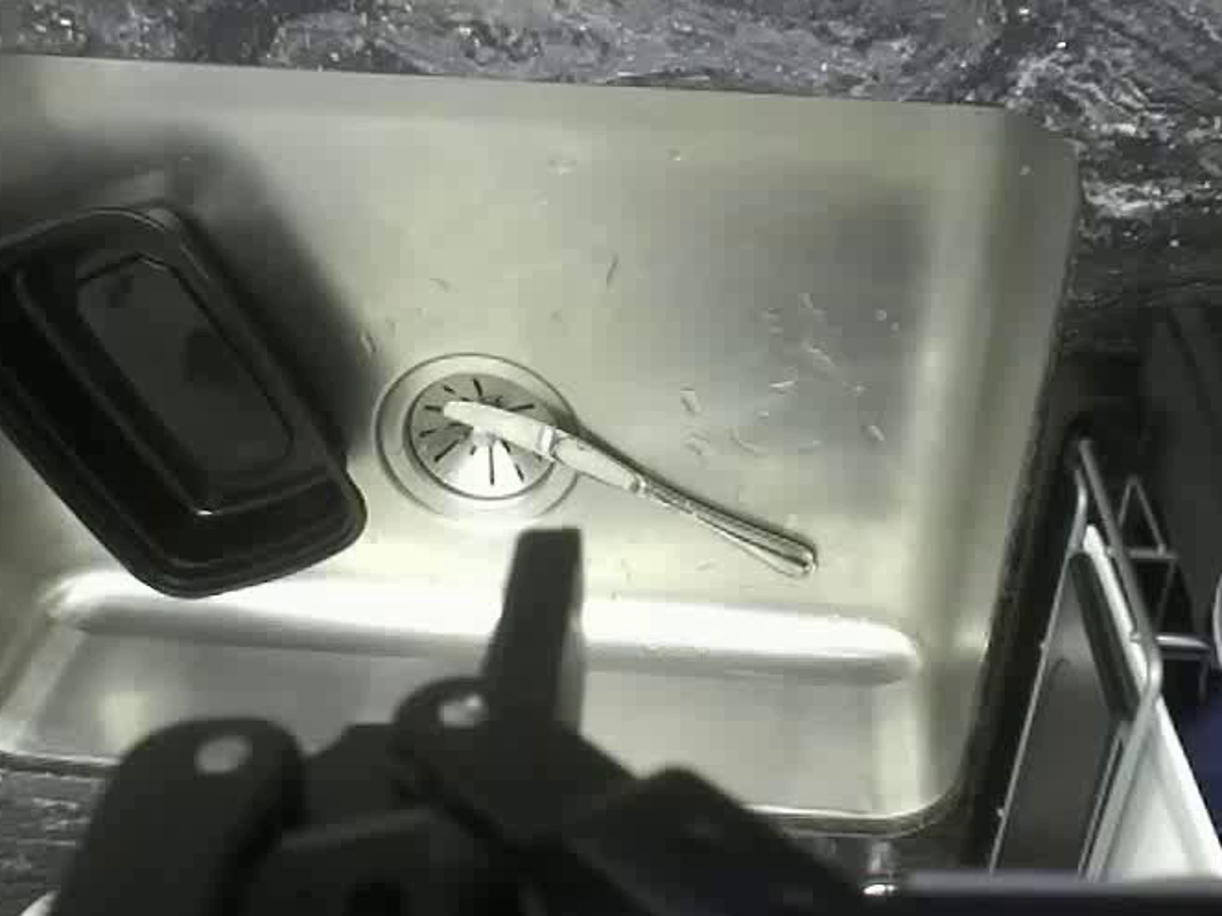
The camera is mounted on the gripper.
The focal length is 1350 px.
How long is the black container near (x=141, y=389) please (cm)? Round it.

~22 cm

